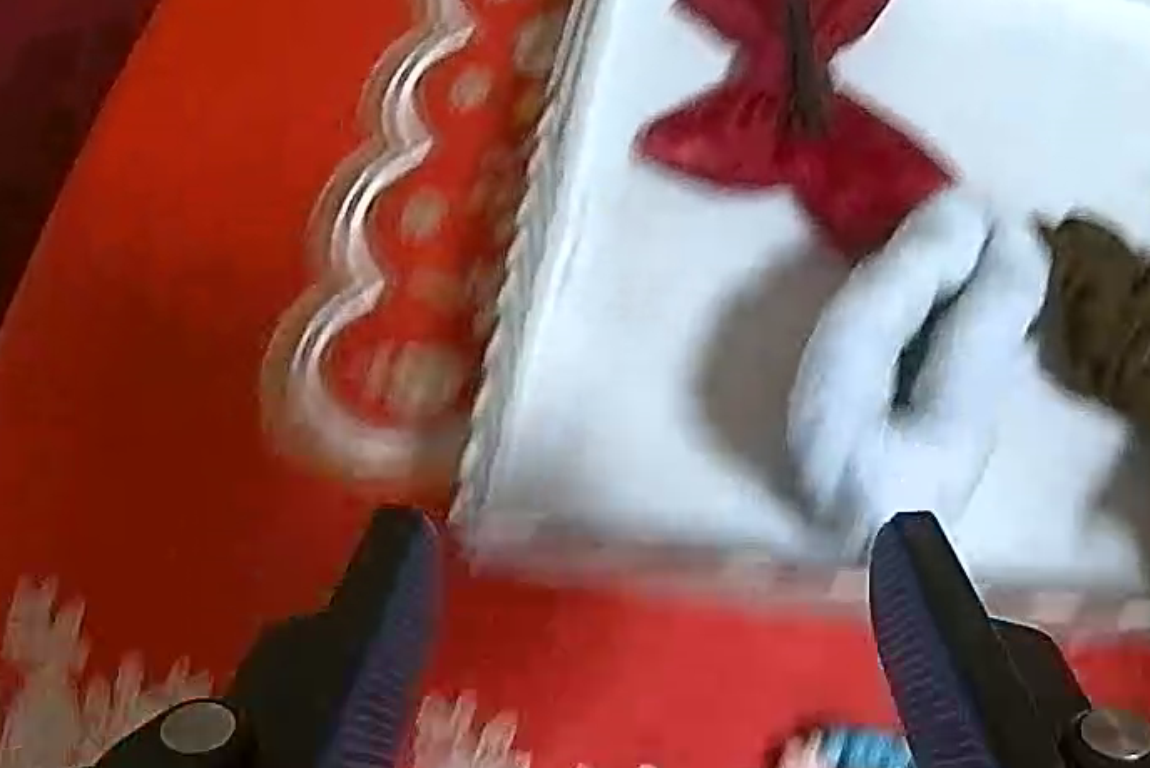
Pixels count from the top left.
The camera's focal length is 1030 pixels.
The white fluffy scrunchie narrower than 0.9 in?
no
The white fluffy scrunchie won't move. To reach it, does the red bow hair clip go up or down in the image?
down
